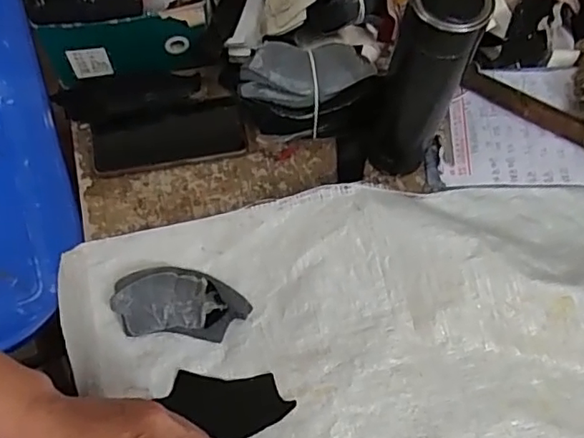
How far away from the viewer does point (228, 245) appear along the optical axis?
1.863 ft

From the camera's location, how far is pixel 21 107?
93.9cm

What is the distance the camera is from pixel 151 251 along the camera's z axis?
0.562m

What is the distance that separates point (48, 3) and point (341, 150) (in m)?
0.337

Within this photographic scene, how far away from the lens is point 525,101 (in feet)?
2.069

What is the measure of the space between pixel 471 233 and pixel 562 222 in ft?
0.410

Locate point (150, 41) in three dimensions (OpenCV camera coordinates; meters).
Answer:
(-0.152, -0.190, 0.606)

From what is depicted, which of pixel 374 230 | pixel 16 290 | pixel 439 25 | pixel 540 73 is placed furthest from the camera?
pixel 16 290

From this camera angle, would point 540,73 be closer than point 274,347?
No

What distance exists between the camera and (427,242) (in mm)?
547

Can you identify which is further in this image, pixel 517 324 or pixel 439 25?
pixel 517 324

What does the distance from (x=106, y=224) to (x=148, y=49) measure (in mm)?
198

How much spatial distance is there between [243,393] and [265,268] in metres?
0.121

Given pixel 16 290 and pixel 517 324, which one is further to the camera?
pixel 16 290

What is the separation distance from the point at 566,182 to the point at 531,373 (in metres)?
0.212

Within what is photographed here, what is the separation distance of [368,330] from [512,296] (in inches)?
5.47

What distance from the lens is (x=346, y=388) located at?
1.684ft

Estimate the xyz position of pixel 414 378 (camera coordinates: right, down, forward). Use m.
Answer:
(0.114, 0.149, 0.527)

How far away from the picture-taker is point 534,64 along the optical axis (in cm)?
66.5

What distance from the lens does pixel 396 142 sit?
570 mm

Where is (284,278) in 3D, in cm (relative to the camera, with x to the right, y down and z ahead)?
(-0.7, 5.8, 55.5)

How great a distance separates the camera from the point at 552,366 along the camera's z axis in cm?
53.2

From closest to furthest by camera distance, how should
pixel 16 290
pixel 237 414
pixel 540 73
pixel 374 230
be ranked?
pixel 237 414 < pixel 374 230 < pixel 540 73 < pixel 16 290
